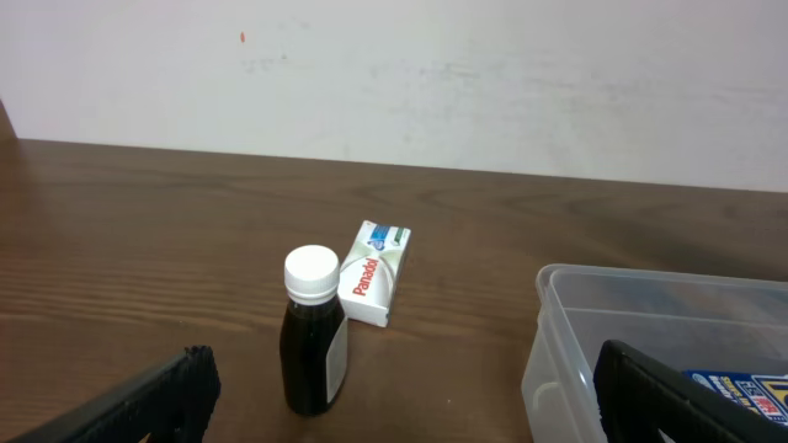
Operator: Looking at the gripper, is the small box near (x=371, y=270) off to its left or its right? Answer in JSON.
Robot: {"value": "left"}
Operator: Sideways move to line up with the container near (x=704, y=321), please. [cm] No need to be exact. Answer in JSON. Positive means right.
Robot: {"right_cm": 21}
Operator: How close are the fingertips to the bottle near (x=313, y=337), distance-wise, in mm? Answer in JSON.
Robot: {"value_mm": 140}
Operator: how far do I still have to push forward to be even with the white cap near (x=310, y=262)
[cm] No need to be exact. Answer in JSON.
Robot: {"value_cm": 12}
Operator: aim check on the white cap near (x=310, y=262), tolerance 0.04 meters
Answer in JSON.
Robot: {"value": false}
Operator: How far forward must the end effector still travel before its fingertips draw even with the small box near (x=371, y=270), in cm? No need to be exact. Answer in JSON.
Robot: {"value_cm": 22}
